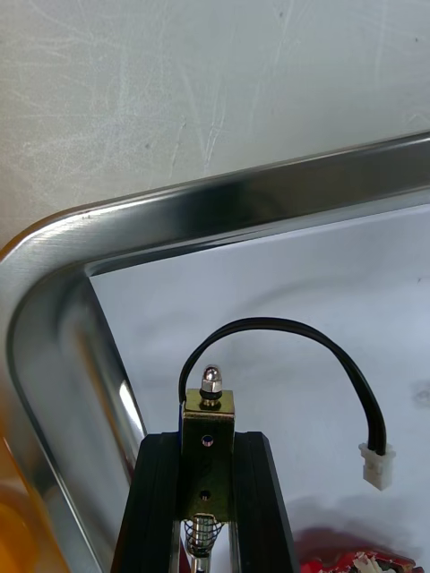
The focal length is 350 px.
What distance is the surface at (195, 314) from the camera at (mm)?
Around 115 mm.

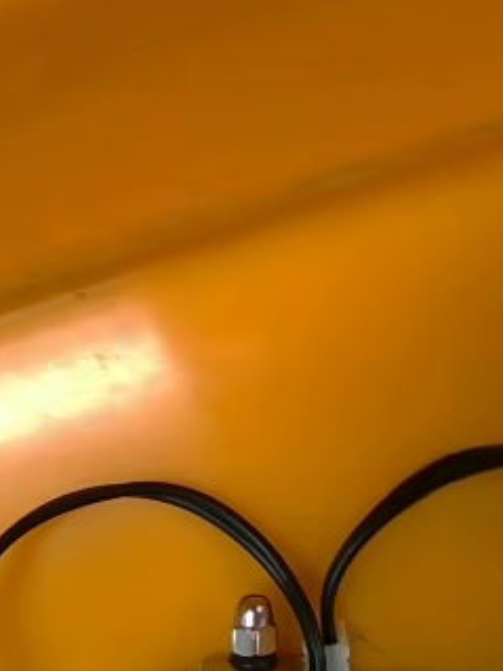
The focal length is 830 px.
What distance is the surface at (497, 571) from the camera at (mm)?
Around 107 mm.

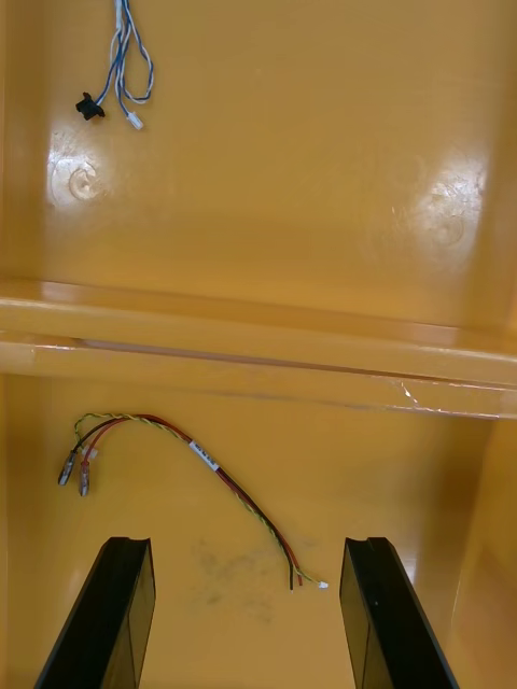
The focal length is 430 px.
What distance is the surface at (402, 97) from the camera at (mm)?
Around 231 mm.

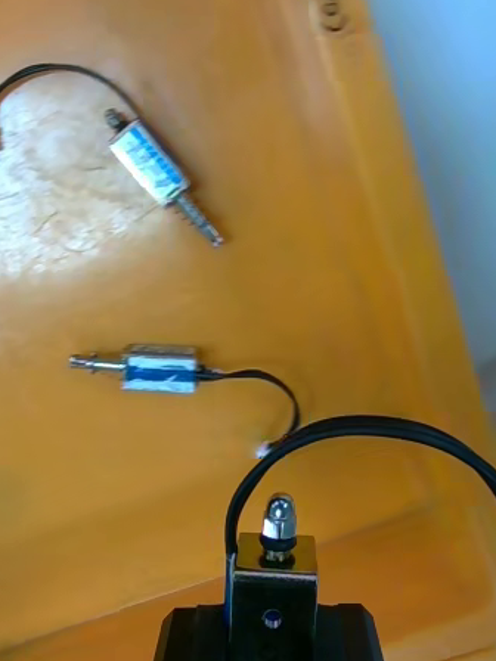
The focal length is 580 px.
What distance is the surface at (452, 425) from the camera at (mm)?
Around 185 mm.

